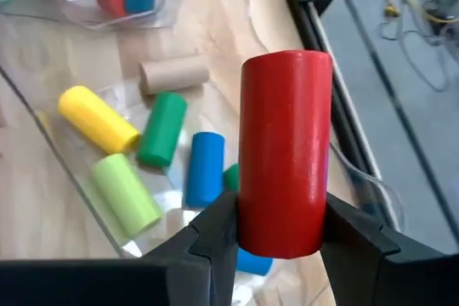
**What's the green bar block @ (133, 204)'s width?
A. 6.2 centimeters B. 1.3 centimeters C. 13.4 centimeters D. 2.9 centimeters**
D

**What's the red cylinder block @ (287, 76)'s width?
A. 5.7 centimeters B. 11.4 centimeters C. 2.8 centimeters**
C

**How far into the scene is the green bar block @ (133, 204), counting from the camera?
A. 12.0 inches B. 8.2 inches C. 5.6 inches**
B

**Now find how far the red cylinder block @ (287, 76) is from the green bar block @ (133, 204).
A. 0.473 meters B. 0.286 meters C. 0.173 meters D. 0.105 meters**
C

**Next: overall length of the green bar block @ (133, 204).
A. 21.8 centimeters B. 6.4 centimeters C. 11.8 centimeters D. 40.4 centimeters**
B

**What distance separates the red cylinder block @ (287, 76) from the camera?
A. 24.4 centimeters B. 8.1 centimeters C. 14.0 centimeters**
B

